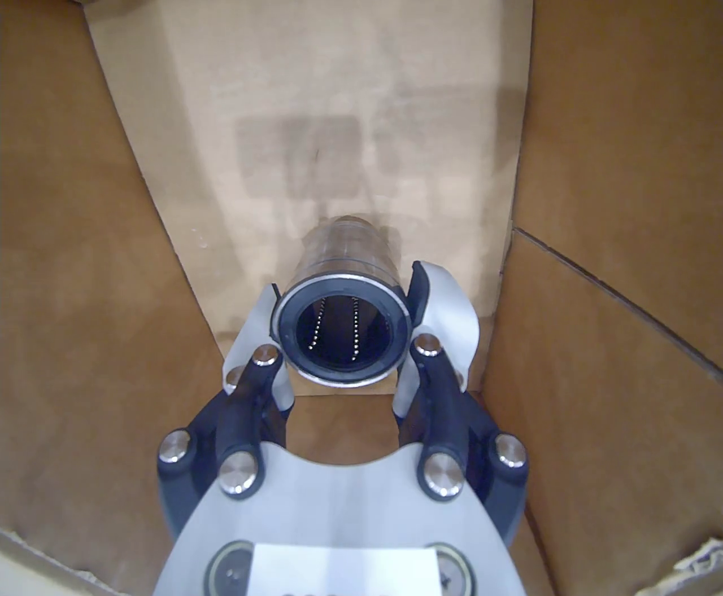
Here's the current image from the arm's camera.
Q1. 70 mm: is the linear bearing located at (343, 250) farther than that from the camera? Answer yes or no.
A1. Yes.

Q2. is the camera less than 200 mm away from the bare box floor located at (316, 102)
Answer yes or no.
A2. Yes.

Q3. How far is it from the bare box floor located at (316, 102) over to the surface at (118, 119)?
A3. 112 mm or so.

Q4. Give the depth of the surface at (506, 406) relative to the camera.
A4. It's about 185 mm away.

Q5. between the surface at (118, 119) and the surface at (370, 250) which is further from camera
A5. The surface at (118, 119) is farther.

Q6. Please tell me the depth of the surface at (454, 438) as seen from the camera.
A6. Its depth is about 64 mm.

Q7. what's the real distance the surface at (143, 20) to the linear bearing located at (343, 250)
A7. Roughly 152 mm in a straight line.

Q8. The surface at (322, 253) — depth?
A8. 110 mm from the camera.

